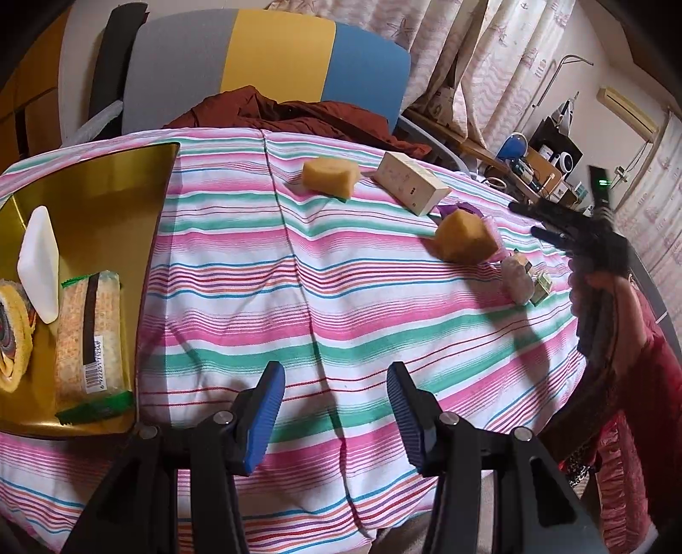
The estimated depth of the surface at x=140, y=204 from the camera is 206 mm.
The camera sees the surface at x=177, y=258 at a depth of 183 mm.
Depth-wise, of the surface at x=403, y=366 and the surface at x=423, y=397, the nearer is the surface at x=423, y=397.
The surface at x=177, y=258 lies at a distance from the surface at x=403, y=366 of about 185 mm.
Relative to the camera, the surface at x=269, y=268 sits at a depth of 201 mm.
